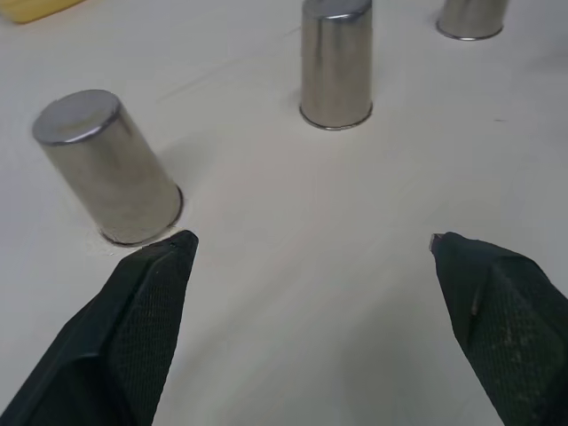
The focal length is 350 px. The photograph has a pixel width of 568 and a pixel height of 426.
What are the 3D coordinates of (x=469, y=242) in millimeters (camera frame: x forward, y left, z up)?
(85, -46, -7)

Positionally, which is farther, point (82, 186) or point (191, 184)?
point (191, 184)

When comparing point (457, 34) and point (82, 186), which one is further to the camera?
point (457, 34)

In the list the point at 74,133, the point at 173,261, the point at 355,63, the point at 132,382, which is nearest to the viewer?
the point at 132,382

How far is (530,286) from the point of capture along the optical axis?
65 mm

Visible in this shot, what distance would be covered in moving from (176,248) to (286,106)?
0.742 feet

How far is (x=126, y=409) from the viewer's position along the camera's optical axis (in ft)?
0.20

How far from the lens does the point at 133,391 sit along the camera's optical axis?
0.207 ft

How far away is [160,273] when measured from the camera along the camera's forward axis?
7.6 centimetres

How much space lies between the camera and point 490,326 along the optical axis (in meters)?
0.07

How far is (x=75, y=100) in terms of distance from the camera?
0.617 feet

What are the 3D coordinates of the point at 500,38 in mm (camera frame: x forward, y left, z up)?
(314, -197, 160)

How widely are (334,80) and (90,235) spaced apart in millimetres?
199

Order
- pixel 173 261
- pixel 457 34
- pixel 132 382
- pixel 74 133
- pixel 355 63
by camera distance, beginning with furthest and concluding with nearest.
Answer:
pixel 457 34
pixel 355 63
pixel 74 133
pixel 173 261
pixel 132 382

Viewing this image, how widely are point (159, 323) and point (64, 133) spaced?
14.3 centimetres

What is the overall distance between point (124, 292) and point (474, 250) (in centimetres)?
7.6

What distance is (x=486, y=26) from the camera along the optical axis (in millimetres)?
311

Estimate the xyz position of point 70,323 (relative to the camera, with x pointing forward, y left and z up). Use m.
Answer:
(0.063, 0.039, -0.020)

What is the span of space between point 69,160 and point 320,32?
0.545 feet

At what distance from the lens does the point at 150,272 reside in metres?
0.07

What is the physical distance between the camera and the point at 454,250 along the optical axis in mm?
87

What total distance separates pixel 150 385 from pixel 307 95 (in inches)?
9.31

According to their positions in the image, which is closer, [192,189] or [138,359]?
[138,359]
